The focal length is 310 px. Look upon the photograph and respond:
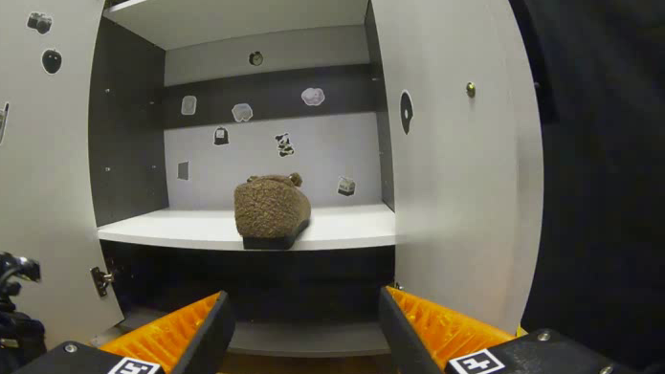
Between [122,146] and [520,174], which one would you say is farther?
[122,146]

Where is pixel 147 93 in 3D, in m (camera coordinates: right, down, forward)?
(-0.407, -0.226, 0.552)

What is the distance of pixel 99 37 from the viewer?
0.354 m

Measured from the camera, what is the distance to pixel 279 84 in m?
0.681

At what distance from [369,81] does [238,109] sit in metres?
0.327

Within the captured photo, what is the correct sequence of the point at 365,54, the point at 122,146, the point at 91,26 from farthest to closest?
1. the point at 365,54
2. the point at 122,146
3. the point at 91,26

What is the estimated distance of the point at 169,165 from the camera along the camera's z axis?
703 millimetres

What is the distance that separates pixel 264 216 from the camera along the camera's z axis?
0.331 metres

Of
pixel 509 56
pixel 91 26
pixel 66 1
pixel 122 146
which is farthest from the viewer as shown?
pixel 122 146

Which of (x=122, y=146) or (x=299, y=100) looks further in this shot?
(x=299, y=100)

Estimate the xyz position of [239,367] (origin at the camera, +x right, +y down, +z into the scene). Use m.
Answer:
(-0.163, 0.407, 0.474)

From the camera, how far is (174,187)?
2.340 ft

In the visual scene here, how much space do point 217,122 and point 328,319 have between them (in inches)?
21.94

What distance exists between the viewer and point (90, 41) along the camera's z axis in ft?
1.075

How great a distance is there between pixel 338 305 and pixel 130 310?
1.284 feet

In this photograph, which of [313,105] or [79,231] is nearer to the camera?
[79,231]

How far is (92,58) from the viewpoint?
345mm

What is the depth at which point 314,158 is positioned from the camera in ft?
2.332

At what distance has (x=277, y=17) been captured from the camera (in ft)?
1.709

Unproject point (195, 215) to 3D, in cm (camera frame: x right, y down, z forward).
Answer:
(-27.6, 7.3, 57.7)

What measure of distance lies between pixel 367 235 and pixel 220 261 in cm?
45.2

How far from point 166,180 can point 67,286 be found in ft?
1.471

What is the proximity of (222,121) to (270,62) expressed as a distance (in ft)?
0.663
